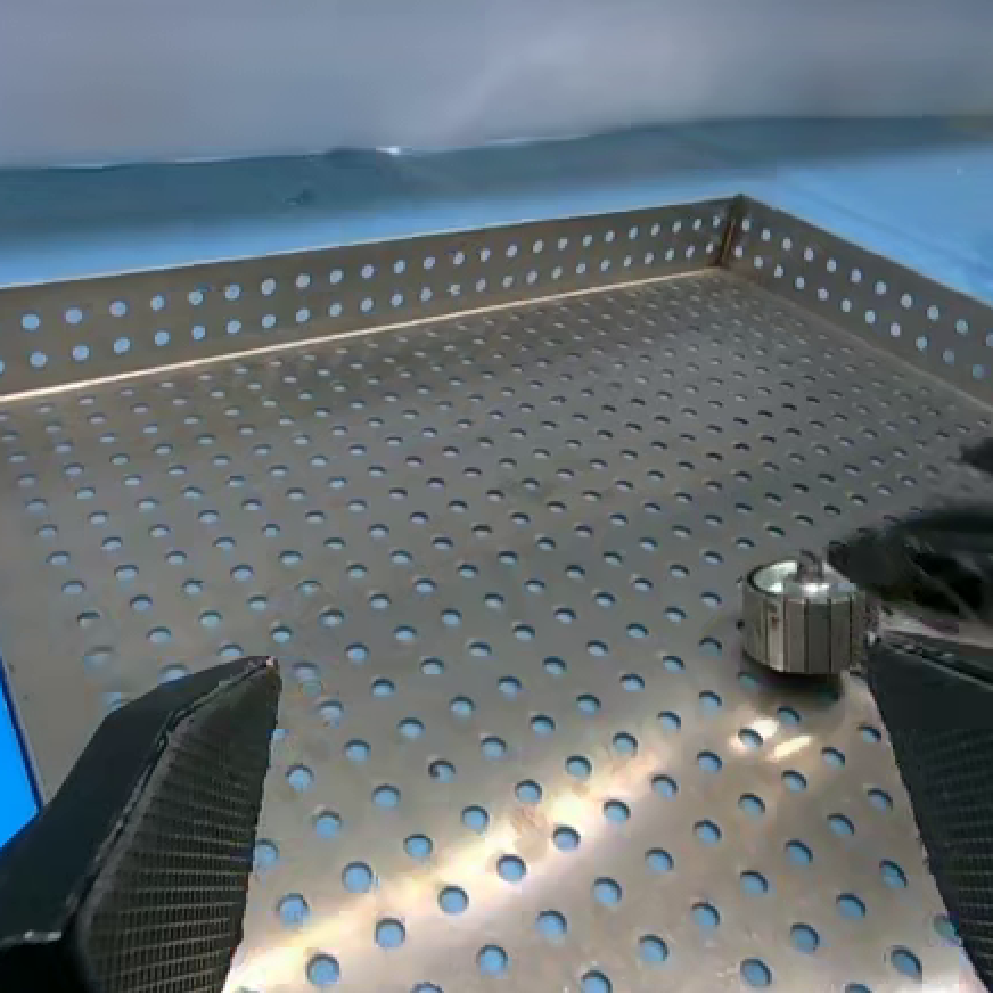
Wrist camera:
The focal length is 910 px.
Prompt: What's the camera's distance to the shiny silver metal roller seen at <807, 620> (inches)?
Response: The shiny silver metal roller seen at <807, 620> lies at roughly 9.5 in from the camera.

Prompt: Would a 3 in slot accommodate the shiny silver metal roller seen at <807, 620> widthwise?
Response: yes

